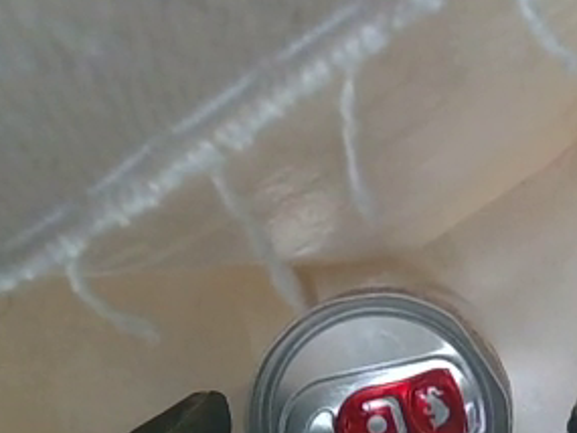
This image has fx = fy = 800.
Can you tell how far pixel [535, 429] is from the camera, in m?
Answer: 0.261 meters
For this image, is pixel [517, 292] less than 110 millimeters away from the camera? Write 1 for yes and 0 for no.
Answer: 0
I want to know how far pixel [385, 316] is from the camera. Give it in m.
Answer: 0.147 meters
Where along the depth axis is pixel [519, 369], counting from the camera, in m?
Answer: 0.263 meters
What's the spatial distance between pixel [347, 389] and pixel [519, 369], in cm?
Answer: 13.6 centimeters
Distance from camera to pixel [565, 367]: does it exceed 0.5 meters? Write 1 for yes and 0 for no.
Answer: 0
